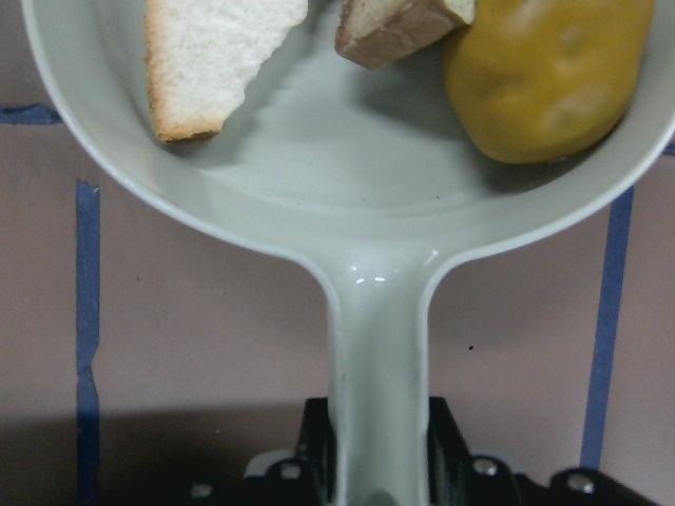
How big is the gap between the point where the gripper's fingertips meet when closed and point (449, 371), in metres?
0.080

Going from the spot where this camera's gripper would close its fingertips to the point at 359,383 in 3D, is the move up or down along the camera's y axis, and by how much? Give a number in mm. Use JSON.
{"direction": "up", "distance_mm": 21}

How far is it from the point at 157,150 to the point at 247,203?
36 millimetres

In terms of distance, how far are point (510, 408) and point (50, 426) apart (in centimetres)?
21.6

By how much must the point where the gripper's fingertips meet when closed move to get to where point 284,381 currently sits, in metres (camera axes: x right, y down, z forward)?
(-0.037, 0.002, 0.067)

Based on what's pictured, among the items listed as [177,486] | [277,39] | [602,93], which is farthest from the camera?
[277,39]

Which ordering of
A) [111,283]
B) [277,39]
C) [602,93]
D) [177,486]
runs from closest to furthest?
[177,486] < [602,93] < [277,39] < [111,283]

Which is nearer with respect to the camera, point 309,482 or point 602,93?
point 309,482

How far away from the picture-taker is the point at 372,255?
0.489 feet

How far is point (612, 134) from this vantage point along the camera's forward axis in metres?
0.159

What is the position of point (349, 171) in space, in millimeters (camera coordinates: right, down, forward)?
(4, -32, 191)

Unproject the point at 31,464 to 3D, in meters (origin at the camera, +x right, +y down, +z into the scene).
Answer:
(-0.144, 0.099, 0.228)

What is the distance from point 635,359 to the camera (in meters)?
0.232

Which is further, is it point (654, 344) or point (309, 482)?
point (654, 344)

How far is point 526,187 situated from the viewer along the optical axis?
0.175 m

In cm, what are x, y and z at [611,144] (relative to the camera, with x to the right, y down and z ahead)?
(8.7, -3.5, 15.6)

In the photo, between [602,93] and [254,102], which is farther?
[254,102]

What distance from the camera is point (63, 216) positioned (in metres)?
0.217

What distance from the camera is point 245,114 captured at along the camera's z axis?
18.8 centimetres

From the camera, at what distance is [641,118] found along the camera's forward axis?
5.98 inches

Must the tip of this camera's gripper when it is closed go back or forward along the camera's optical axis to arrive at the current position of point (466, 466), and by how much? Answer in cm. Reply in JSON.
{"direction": "back", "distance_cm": 4.5}

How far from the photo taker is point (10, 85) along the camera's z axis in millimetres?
210

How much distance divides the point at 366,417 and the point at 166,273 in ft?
0.415

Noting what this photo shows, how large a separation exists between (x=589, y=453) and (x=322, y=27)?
0.750 feet

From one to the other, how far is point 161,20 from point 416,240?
0.368ft

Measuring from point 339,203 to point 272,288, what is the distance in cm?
5.8

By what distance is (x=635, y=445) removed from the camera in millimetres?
237
